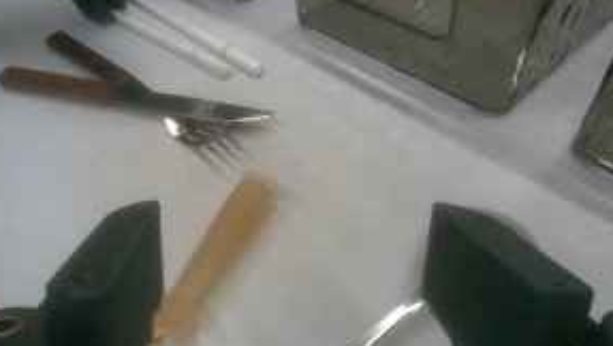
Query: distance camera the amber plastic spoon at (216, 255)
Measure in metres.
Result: approx. 0.193 metres
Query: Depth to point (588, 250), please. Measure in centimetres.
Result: approx. 19.7 centimetres
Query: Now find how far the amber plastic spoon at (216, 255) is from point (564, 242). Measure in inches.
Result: approx. 5.6 inches
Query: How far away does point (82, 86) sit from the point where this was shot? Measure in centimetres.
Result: approx. 28.4 centimetres
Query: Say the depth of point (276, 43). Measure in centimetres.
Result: approx. 30.9 centimetres
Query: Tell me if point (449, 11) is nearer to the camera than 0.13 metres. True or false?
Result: false
